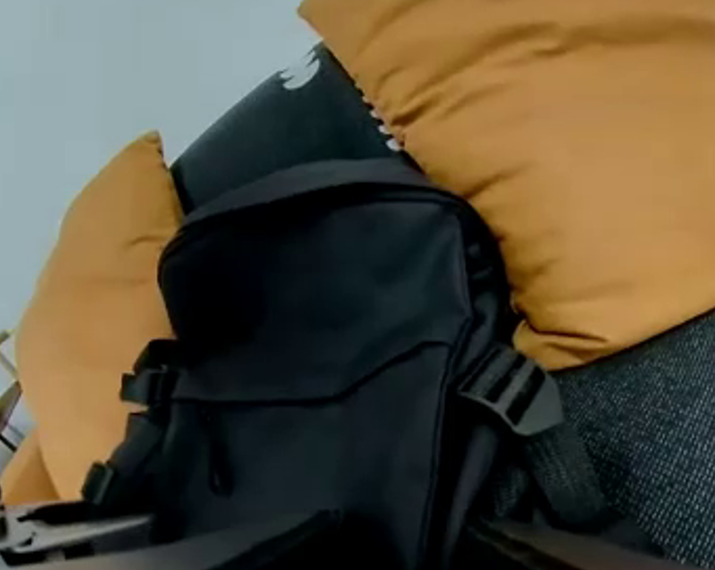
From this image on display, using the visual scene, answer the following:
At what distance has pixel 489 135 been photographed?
0.16m

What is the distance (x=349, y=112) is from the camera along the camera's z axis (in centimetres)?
31.8

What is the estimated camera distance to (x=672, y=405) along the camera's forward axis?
8.5 centimetres

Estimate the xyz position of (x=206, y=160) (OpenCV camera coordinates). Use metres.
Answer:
(-0.185, -0.159, 0.385)

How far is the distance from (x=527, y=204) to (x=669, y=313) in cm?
8.5

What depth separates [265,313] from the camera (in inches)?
7.81

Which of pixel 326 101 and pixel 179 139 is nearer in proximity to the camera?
pixel 326 101

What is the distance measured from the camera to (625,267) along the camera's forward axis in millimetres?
114

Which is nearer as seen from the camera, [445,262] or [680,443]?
[680,443]

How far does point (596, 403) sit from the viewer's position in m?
0.11

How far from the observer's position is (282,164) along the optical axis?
0.34m

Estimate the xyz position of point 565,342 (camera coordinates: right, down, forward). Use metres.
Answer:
(0.099, 0.024, 0.130)

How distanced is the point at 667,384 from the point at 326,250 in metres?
0.18

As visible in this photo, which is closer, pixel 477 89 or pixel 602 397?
pixel 602 397

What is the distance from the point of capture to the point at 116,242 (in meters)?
0.31

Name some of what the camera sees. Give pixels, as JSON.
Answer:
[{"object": "black buckle", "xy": [510, 395]}]

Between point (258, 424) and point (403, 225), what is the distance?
132mm

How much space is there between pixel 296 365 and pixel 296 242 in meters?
0.07
